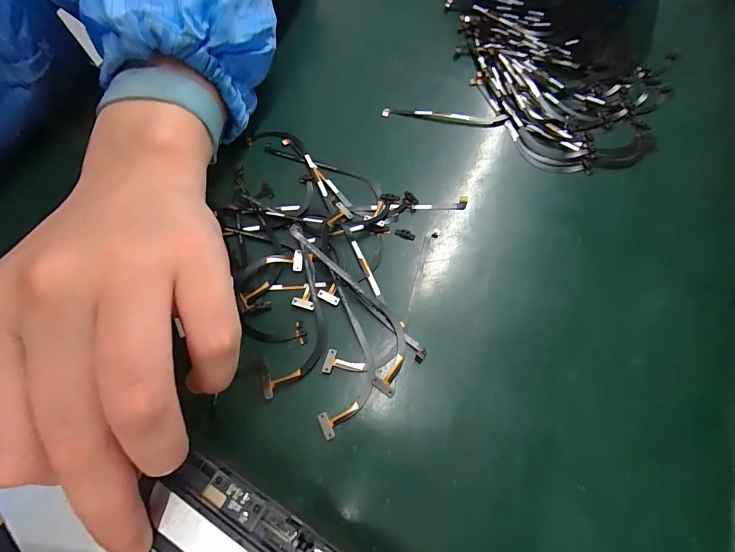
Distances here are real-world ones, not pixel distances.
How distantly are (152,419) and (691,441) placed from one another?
0.634ft

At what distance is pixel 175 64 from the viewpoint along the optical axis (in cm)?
16.6

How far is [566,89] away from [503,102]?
4.2cm

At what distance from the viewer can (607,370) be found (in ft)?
0.523

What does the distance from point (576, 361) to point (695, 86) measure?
0.648ft

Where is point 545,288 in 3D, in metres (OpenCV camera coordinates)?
(0.085, 0.006, 0.179)

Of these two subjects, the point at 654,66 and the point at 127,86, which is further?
the point at 654,66

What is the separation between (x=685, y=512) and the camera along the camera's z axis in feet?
0.453

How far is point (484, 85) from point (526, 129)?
0.042 m

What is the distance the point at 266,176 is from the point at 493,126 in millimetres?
134

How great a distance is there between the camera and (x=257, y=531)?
0.396 feet

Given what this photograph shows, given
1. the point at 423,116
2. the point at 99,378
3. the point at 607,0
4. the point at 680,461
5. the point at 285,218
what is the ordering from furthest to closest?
the point at 607,0
the point at 423,116
the point at 285,218
the point at 680,461
the point at 99,378

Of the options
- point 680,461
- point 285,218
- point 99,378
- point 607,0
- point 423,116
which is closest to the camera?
point 99,378

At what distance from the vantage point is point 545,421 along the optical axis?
0.155 metres

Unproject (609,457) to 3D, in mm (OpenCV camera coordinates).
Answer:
(95, 71, 147)

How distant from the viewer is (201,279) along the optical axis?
11.5 cm

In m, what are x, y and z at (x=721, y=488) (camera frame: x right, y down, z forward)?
(0.134, 0.080, 0.141)

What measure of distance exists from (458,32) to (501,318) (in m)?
0.204

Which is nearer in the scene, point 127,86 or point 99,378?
point 99,378

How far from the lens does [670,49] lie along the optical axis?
231 millimetres

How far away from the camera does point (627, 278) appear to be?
176mm

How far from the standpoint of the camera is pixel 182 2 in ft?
0.536

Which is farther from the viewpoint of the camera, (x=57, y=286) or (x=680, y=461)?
(x=680, y=461)
